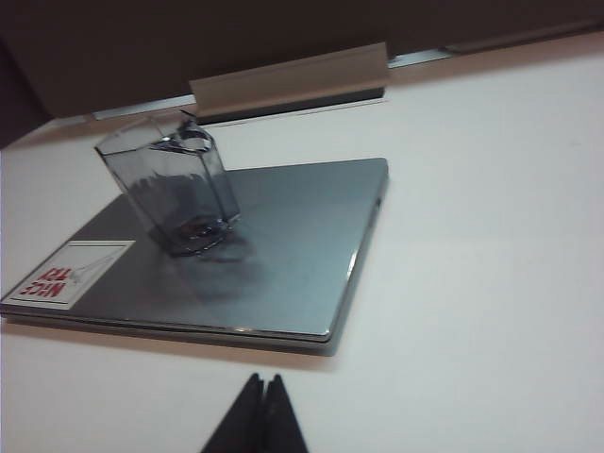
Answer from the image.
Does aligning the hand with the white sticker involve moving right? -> Nope
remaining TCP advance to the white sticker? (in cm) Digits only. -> 24.2
